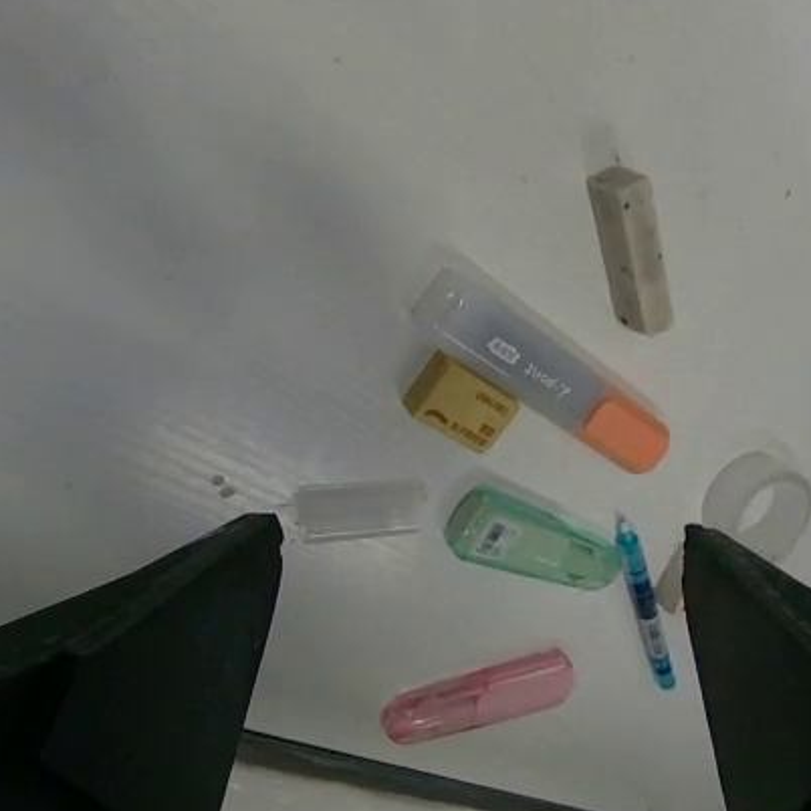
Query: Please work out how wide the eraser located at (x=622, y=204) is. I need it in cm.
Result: Just about 1.9 centimetres.
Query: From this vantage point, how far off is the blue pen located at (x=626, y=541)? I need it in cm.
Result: Approximately 33.2 centimetres.
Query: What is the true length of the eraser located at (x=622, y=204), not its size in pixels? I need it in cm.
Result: Approximately 5.5 centimetres.
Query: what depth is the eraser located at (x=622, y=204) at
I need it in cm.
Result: Roughly 23.9 centimetres from the viewpoint.
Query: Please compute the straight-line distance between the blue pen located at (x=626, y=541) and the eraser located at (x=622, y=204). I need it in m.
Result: Looks like 0.147 metres.
